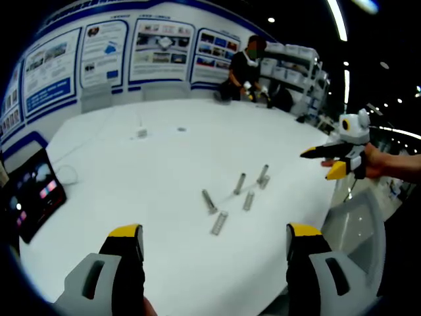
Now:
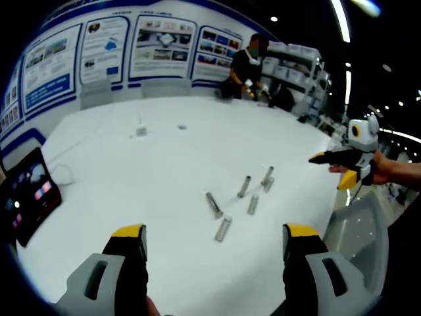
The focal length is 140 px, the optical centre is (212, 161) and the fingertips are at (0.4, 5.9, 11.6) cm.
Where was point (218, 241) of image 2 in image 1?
[214, 235]
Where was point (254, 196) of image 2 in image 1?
[249, 193]
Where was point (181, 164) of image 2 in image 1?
[180, 164]
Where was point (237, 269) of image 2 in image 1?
[233, 262]
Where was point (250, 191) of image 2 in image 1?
[246, 188]
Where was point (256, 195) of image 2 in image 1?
[251, 191]
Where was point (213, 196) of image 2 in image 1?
[209, 194]
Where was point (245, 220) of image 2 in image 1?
[240, 215]
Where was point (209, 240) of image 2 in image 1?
[205, 234]
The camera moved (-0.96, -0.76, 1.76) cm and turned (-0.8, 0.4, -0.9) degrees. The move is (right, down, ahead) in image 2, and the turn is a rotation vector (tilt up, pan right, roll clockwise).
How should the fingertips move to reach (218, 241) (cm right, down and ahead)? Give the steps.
Match in image 1: (214, 235)
Lens distortion: too large to triangulate
Depth by eye ~ 21.3 cm
Right of the camera ~ 0.9 cm
Down from the camera ~ 13.9 cm
From the fingertips = (right, down, depth) - fingertips = (0.9, 13.9, 21.3) - (0.4, 5.9, 11.6) = (0.5, 8.0, 9.7) cm
Between the fingers? no
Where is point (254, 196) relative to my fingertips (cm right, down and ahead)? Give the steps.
Match in image 1: (249, 193)
Lens distortion: small
Corrected for the turn = (249, 193) rotated by (0.8, -0.4, 0.9) degrees = (247, 191)
Disparity in x = 247 - 254 = -7 px, too small to triangulate
Depth by eye ~ 30.5 cm
Right of the camera ~ 9.6 cm
Down from the camera ~ 8.1 cm
From the fingertips = (right, down, depth) - fingertips = (9.6, 8.1, 30.5) - (0.4, 5.9, 11.6) = (9.2, 2.2, 18.9) cm
Between the fingers? no
